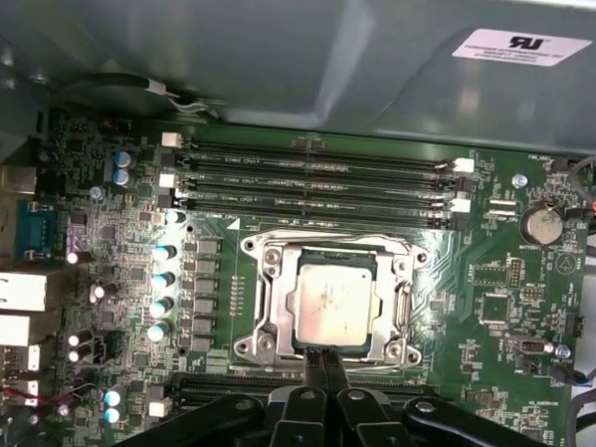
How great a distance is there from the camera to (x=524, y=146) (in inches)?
8.46

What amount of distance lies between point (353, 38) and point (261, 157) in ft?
0.355

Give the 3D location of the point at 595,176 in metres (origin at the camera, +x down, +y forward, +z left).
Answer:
(-0.029, 0.238, -0.182)

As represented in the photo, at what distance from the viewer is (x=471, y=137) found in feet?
0.691

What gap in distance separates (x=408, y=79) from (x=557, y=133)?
103 millimetres

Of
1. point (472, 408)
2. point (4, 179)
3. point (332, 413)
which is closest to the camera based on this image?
point (332, 413)

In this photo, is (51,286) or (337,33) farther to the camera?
(51,286)

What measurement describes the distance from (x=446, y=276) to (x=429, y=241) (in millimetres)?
22

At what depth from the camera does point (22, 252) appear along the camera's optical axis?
201 mm

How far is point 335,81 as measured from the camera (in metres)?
0.148

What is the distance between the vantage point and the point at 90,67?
15.0cm

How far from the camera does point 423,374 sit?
0.220 metres

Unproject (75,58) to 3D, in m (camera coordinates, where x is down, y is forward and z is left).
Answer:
(-0.060, 0.143, 0.080)

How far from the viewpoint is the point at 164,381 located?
21.4cm

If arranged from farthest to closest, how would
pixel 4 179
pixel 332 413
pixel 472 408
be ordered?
pixel 472 408 > pixel 4 179 > pixel 332 413

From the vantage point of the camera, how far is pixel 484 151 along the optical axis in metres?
0.221

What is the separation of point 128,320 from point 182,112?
0.376ft

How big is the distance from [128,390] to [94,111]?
0.149 m

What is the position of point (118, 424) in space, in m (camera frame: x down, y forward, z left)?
(0.111, 0.213, 0.099)

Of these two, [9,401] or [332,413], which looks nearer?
[332,413]

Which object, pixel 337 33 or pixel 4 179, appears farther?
pixel 4 179

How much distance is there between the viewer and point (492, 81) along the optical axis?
0.131 meters

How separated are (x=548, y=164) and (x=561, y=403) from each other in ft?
0.457
